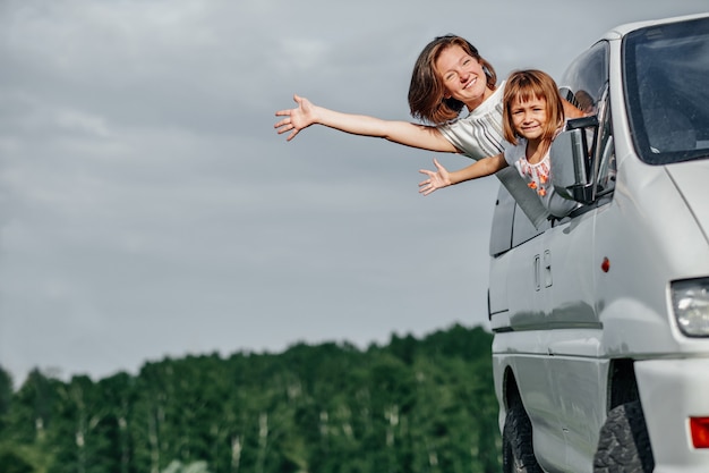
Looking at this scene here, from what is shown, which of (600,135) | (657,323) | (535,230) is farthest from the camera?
(535,230)

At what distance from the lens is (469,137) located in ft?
25.8

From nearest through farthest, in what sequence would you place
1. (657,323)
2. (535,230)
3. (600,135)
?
(657,323) → (600,135) → (535,230)

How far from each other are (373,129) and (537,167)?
1.36m

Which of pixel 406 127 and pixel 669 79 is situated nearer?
pixel 669 79

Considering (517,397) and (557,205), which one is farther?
(517,397)

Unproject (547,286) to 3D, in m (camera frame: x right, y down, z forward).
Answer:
(0.94, 0.24, 7.12)

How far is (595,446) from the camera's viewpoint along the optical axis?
21.2 ft

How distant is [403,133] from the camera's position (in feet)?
26.3

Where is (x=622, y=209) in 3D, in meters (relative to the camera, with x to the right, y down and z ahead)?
(1.04, -0.11, 5.71)

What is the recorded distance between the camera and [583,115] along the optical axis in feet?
22.6

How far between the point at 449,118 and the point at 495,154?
328 mm

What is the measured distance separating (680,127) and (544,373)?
1939mm

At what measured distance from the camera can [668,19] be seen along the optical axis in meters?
6.84

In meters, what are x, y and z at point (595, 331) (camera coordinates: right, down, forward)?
(1.02, 0.40, 6.23)

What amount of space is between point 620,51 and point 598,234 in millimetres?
976

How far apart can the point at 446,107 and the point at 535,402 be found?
166 centimetres

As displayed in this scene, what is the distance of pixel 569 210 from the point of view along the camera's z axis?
6.67 metres

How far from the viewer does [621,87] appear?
20.5 feet

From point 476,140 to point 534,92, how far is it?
116 cm

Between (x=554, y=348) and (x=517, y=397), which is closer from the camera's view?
(x=554, y=348)

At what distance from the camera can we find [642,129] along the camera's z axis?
5980 millimetres

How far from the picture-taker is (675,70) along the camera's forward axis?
627 centimetres
